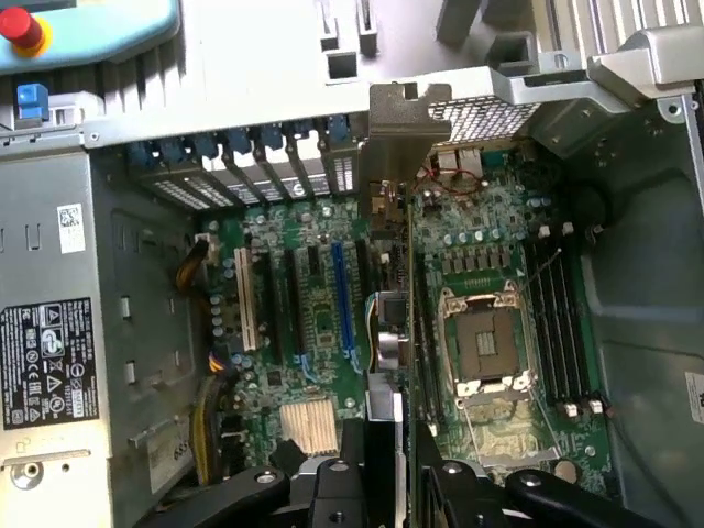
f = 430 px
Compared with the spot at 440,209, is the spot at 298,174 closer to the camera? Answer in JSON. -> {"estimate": true}
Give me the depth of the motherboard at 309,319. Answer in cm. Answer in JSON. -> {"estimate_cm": 37.4}
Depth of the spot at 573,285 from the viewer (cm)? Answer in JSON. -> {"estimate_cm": 37.0}
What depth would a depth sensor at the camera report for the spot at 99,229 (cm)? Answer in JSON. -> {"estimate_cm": 23.8}
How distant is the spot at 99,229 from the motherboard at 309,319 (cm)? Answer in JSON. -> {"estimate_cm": 18.3}
